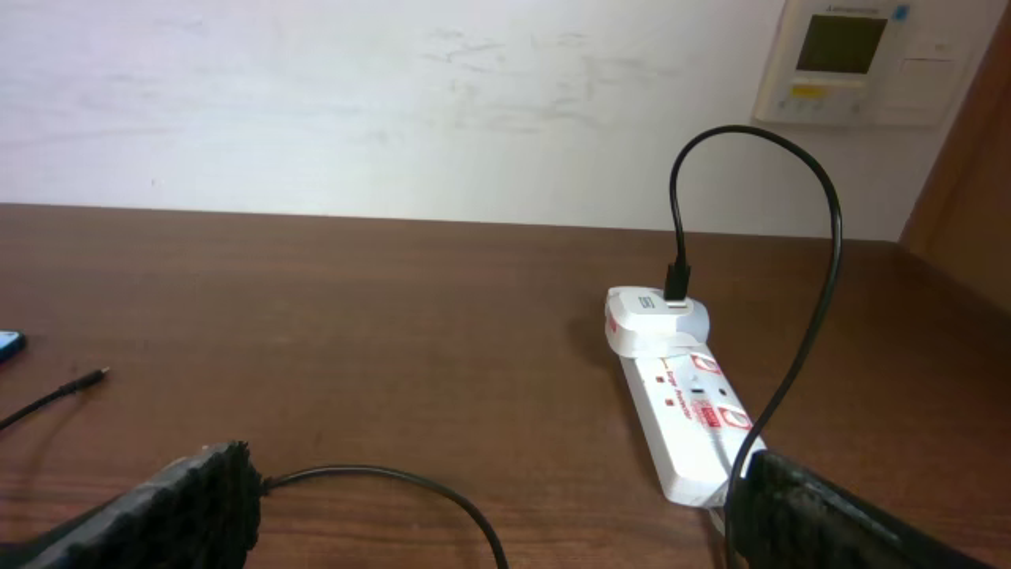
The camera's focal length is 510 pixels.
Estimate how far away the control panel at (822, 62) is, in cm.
54.1
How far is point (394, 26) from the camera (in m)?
0.517
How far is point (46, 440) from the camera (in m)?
0.305
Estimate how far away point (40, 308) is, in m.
0.420
